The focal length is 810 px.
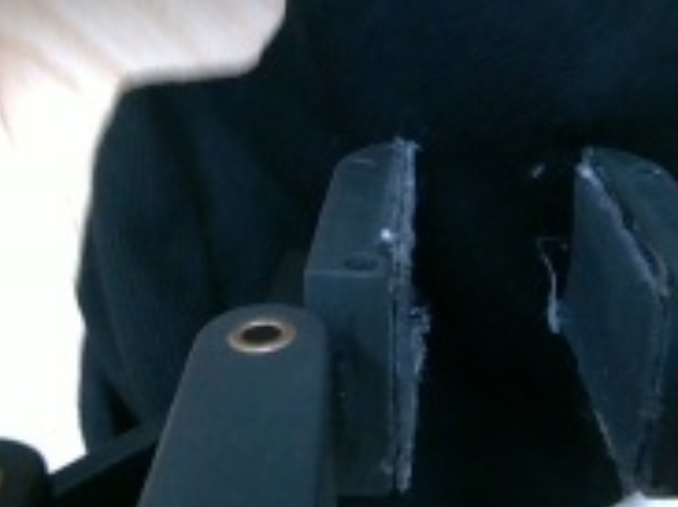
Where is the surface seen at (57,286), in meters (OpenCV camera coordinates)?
(-0.045, 0.005, 0.138)

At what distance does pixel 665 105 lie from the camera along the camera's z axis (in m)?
0.10

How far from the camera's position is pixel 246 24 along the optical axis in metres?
0.16

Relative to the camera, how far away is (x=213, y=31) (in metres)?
0.16

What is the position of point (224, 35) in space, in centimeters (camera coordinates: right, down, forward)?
(-2.2, -4.3, 15.9)

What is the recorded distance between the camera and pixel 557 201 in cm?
10.0

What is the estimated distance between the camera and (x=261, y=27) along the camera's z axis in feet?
0.52

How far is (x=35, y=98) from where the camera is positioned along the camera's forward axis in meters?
0.16

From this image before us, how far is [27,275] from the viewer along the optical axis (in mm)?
139

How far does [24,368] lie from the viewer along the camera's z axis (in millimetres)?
132

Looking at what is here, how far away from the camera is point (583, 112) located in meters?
0.10
